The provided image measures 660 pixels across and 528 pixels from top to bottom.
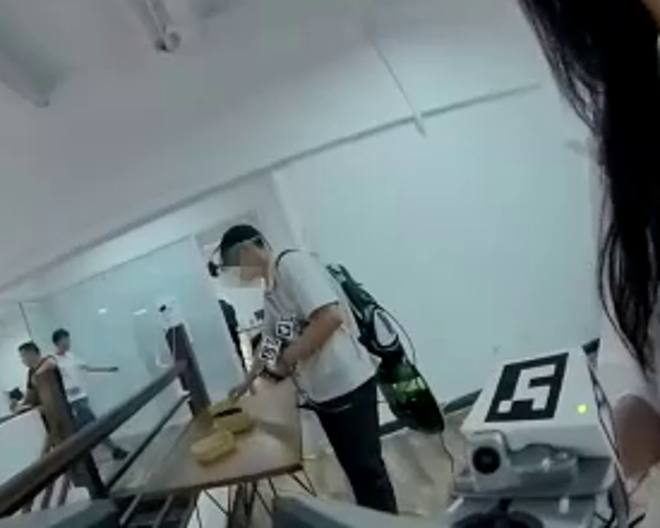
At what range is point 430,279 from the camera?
2.833 m

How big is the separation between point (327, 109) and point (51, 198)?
90.60 inches

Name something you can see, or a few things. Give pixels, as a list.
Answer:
- people (296, 339)

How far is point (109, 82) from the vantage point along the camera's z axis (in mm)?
2466

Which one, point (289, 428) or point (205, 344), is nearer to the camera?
point (289, 428)

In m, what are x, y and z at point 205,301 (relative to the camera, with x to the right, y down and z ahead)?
(-1.509, 0.444, 4.279)

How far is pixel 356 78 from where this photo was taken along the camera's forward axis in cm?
274.2

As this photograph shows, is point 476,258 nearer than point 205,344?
Yes

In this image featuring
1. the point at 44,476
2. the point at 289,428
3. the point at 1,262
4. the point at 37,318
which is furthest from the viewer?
the point at 37,318

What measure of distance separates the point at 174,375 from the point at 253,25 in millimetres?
2701

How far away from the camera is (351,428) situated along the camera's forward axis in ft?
4.840

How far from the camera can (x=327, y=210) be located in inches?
113.45

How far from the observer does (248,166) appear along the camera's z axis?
2612mm

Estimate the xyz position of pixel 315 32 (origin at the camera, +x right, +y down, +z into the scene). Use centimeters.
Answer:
(-0.6, -178.8, 271.4)

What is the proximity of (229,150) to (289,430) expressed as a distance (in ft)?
6.694

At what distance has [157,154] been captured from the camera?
2530 millimetres

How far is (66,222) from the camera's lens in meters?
2.407

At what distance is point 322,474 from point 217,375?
240.4 cm
